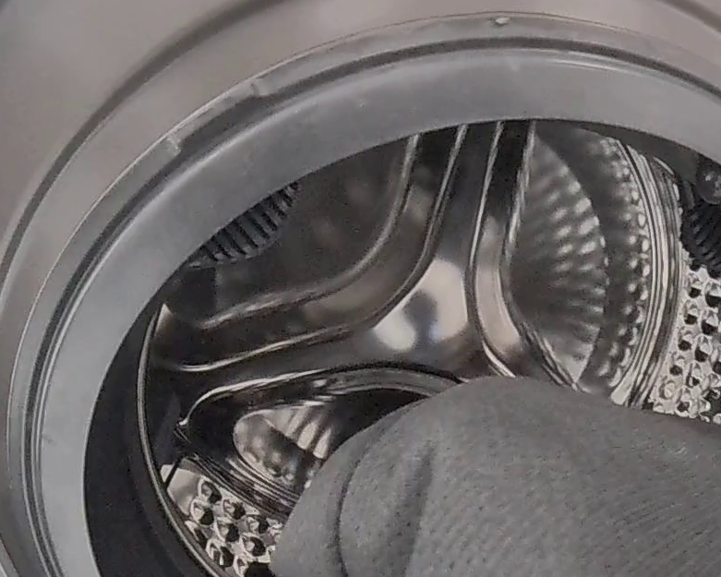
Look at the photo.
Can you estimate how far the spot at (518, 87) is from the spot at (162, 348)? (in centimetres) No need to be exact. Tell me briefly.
Measured point to point, the spot at (162, 348) and the spot at (518, 87) are 40 centimetres apart.
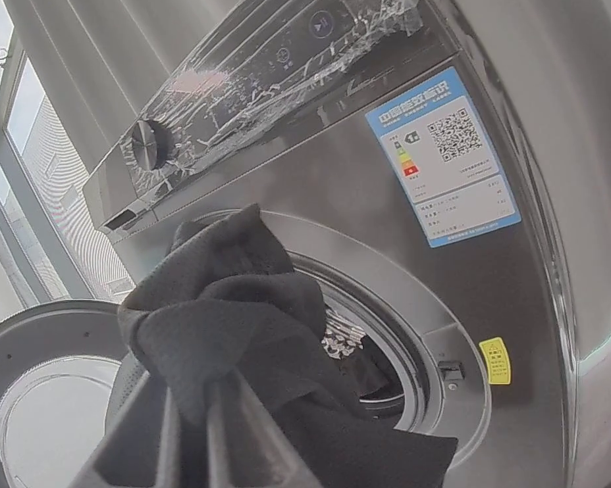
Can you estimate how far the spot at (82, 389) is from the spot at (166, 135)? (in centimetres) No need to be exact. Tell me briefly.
Measured point to point, the spot at (166, 135) and the spot at (82, 389) are 40 centimetres apart.
